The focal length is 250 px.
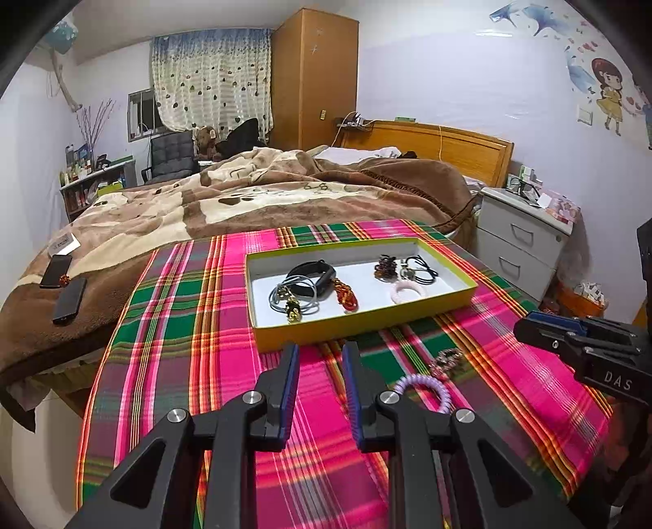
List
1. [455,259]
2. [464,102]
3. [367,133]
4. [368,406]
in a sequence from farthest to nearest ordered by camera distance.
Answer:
[367,133] → [464,102] → [455,259] → [368,406]

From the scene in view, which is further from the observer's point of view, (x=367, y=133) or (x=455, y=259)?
(x=367, y=133)

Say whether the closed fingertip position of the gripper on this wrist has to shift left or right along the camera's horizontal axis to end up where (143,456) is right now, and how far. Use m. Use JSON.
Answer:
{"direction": "left", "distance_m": 0.050}

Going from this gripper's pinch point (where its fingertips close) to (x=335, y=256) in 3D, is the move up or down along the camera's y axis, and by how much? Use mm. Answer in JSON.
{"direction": "up", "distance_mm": 76}

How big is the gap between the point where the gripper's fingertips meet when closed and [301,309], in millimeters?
158

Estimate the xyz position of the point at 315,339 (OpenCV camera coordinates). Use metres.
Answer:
(-0.008, 0.055, 0.243)

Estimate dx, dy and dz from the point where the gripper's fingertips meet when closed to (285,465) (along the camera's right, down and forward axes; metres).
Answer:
(-0.027, 0.095, 0.013)

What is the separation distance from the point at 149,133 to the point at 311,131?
1.69 metres

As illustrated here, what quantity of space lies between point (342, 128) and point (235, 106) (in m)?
1.21

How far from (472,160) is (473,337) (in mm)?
1289

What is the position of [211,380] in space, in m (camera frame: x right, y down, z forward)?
(-0.102, 0.087, 0.200)

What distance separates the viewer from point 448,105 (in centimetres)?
112.8

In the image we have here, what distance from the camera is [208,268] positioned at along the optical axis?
0.36 m

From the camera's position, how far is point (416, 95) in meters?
1.29

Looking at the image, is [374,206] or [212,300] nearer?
[212,300]

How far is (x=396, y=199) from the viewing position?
2.978ft

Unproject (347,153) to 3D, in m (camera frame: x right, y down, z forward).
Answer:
(0.173, -0.922, 1.587)

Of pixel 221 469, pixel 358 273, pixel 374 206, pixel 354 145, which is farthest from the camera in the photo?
pixel 354 145

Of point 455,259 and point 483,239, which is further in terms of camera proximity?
point 483,239

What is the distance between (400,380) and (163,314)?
278 millimetres

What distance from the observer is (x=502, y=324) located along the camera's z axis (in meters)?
0.27

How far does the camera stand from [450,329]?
266 millimetres

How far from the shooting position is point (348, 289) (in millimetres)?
299

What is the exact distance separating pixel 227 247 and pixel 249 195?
543mm

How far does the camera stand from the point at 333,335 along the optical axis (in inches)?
9.72

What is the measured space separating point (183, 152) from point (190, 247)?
87.39 inches

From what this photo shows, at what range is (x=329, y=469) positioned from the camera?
0.14 meters
